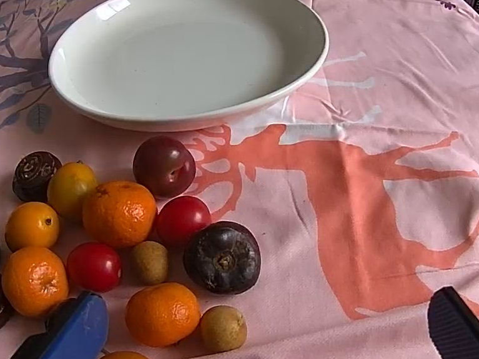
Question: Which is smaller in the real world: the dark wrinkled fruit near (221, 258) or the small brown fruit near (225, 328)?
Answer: the small brown fruit

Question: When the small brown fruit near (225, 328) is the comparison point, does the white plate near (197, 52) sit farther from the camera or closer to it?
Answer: farther

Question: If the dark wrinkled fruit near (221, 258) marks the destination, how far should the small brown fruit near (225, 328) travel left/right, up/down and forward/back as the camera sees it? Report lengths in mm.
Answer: 4 millimetres to the left, 30 millimetres up, 23 millimetres forward

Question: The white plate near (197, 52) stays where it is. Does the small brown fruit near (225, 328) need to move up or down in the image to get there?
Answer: up

